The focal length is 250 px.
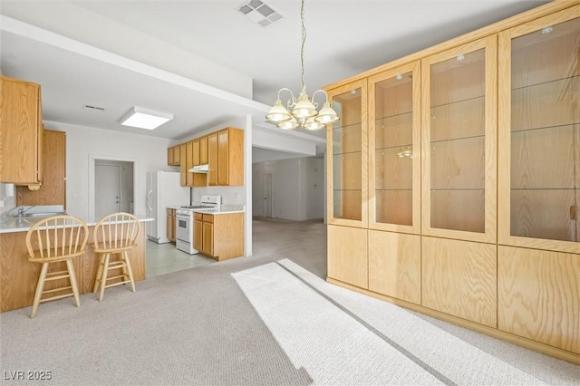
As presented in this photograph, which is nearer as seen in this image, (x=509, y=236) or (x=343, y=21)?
(x=509, y=236)

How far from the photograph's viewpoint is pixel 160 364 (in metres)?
1.77

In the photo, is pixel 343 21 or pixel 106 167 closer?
pixel 343 21

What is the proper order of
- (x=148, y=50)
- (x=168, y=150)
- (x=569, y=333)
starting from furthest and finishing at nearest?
(x=168, y=150) > (x=148, y=50) > (x=569, y=333)

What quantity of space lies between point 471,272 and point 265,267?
2733 millimetres

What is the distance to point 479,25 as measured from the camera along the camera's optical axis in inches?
105

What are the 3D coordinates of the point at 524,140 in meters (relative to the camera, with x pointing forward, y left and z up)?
(2.09, -1.96, 0.44)

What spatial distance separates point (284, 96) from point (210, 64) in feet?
5.68

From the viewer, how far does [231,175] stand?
4.67 m

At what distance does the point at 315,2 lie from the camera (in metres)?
2.36

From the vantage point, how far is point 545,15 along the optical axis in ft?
6.32

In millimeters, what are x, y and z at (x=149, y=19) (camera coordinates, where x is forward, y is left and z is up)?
(2686, 1512, 1862)

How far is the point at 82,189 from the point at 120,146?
1245 millimetres

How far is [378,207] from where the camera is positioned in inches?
114

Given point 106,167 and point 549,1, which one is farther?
point 106,167

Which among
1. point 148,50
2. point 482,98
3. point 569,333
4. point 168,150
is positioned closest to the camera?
point 569,333

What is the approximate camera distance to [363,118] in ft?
9.66

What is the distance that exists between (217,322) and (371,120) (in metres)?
2.67

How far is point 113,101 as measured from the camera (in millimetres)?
3865

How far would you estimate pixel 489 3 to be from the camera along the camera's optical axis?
234cm

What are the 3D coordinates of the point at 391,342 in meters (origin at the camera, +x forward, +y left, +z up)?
(2.04, -0.82, -1.21)

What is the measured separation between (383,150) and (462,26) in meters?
1.53

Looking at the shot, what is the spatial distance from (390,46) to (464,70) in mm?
1052
